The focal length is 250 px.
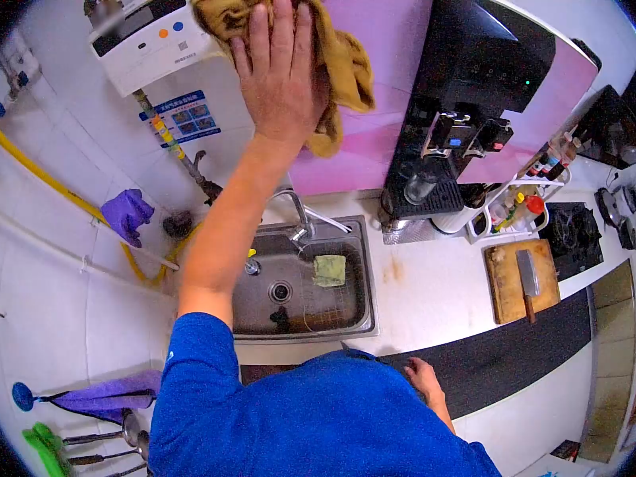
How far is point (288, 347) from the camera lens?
829 millimetres

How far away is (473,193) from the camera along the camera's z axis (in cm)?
64.0

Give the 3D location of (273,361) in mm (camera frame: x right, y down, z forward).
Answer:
(-158, 432, 771)

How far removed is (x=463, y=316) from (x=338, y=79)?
35.05 inches

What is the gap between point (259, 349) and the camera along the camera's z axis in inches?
32.44

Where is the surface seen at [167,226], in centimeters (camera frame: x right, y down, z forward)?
(-60.9, -4.7, 85.1)

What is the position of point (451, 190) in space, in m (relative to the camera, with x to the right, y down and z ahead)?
(0.287, -0.104, 0.461)

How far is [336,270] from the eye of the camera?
94.3 centimetres

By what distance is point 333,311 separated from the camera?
914 millimetres

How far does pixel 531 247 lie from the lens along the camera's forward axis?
32.38 inches

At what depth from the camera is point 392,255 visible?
0.87 meters

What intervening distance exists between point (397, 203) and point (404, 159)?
9.4 cm

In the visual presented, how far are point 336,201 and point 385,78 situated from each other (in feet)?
2.25

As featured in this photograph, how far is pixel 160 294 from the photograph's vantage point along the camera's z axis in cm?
70.0

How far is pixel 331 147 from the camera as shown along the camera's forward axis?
330 mm
